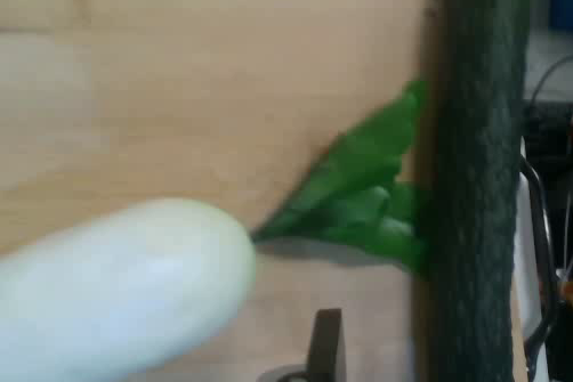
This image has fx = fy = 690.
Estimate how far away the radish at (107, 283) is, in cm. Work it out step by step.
Actual span: about 5.3 cm
Opposite edges: (85, 223), (140, 370)
Apparent span = sqrt((140 - 85)^2 + (370 - 223)^2) = 157 px
Depth = focal length * actual span / apparent span = 690 * 5.3 / 157 = 23.3 cm
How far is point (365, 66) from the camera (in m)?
0.31
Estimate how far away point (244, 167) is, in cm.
29.1
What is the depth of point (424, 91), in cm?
27.8
